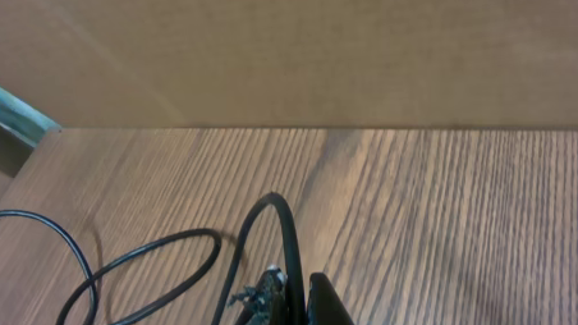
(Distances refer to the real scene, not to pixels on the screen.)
- the point at [226, 65] / the point at [480, 145] distance: 0.163 meters
- the point at [203, 5] range from camera: 0.223 meters
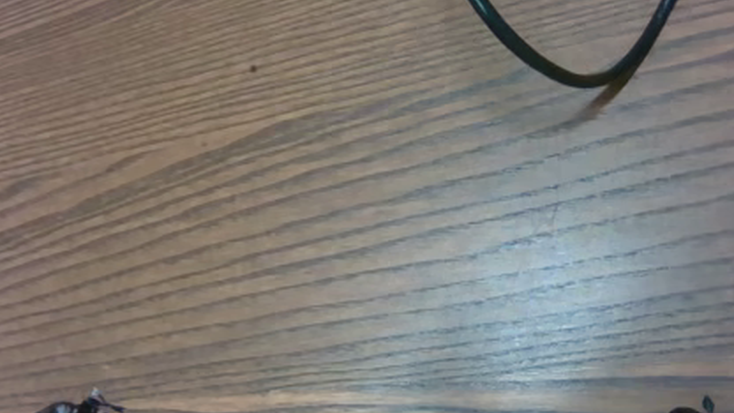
- the point at [136, 127] / the point at [22, 11] distance: 0.129 meters
- the point at [207, 175] range from camera: 0.273 meters
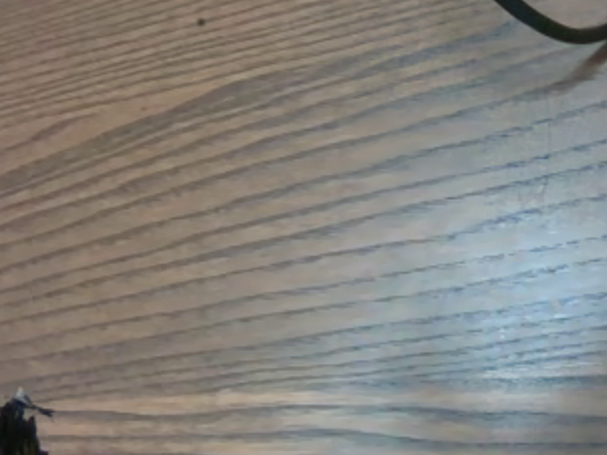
- the point at [126, 401] / the point at [605, 53] distance: 0.215 meters
- the point at [339, 125] range from camera: 0.242 meters
